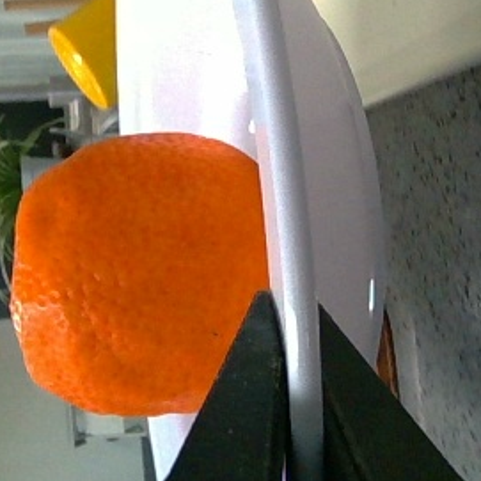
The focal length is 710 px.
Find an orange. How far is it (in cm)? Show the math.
Pixel: (141, 268)
Opposite edges: (139, 135), (139, 414)
Apparent size = 414 - 135 = 279 px
Physical size ~ 6.2 cm
Distance = focal length * physical size / apparent size = 710 * 6.2 / 279 = 15.8 cm
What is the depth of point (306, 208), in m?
0.082
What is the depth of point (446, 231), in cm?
24.2
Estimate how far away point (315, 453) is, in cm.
7.7
